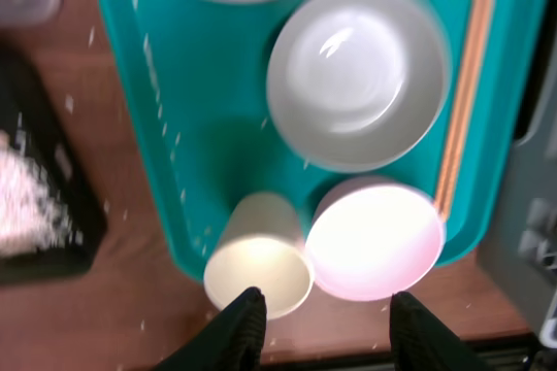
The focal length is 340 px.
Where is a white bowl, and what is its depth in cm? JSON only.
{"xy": [359, 81], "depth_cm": 25.9}
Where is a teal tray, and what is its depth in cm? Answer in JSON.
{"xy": [228, 160], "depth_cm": 28.1}
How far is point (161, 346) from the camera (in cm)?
38.1
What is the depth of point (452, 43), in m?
0.258
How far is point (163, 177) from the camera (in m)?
0.274
